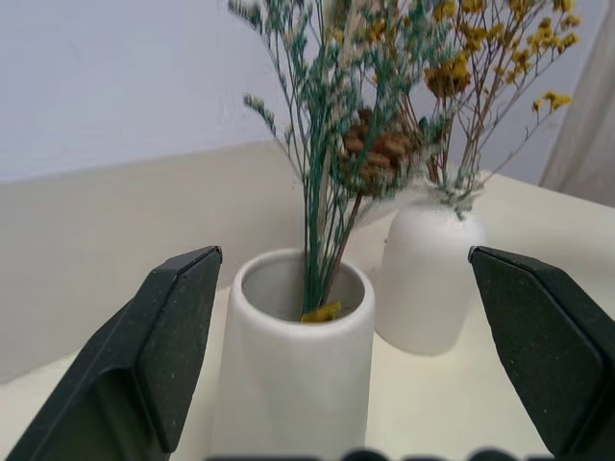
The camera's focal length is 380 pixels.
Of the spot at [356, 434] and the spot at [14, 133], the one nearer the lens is the spot at [356, 434].
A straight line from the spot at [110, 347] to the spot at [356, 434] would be 130 mm long.
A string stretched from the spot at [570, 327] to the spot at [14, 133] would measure 626 mm.
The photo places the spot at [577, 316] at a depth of 67 mm.
